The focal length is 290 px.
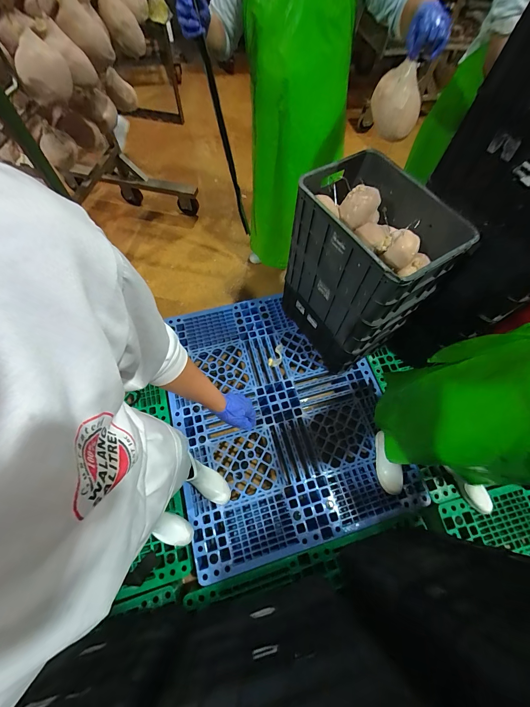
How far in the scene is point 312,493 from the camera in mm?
1228

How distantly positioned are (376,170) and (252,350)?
91.1cm

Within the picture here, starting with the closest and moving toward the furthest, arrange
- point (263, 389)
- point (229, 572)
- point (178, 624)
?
point (178, 624) < point (229, 572) < point (263, 389)

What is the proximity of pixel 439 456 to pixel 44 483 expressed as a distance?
0.98 meters

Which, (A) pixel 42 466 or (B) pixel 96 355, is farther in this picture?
(B) pixel 96 355

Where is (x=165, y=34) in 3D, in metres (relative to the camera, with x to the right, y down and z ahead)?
(-0.435, -1.386, 1.274)

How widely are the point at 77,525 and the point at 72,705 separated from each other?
2.592 feet

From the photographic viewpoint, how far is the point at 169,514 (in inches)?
45.36

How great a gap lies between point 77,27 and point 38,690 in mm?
1851

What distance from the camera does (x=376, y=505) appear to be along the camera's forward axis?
1210 millimetres

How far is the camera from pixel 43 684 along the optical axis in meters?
0.71

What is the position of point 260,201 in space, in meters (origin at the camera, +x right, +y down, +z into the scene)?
(-0.023, -0.719, 1.387)

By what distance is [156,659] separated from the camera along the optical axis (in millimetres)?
729

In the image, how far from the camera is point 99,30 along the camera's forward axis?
3.055 feet

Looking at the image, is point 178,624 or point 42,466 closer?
point 42,466

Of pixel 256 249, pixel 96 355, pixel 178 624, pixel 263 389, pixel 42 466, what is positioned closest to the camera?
pixel 42 466

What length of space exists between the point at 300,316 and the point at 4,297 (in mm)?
1341

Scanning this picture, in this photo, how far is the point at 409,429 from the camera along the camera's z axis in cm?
100.4

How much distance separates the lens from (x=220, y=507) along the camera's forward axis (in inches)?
47.22

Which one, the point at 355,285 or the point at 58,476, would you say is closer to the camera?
the point at 58,476

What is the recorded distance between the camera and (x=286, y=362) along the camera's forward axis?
1480 mm

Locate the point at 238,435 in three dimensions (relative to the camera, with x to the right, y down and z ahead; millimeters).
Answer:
(-119, 374, 1328)

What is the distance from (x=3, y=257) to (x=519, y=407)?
0.83 meters
